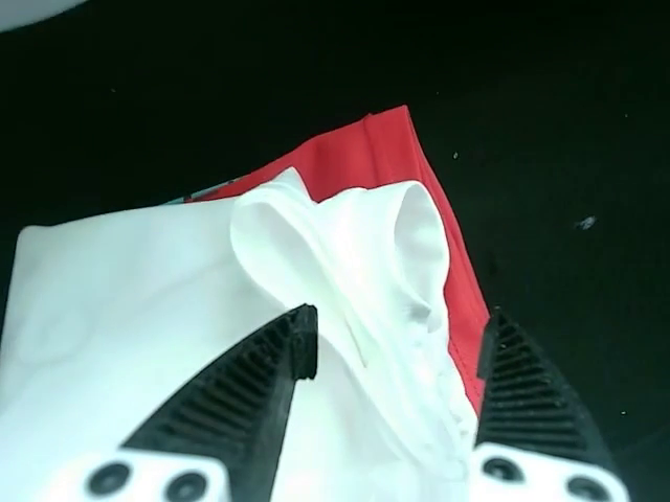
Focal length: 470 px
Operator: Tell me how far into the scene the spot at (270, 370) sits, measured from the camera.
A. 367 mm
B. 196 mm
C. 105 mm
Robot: C.
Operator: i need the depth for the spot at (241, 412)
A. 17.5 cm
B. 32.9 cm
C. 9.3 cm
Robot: C.
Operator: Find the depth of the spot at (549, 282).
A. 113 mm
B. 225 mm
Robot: B.
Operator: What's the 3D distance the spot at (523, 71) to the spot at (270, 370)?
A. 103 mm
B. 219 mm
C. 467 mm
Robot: B.
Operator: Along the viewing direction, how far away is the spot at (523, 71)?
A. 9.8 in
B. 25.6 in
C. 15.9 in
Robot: A.
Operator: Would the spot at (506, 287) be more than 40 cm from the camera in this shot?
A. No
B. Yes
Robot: A.
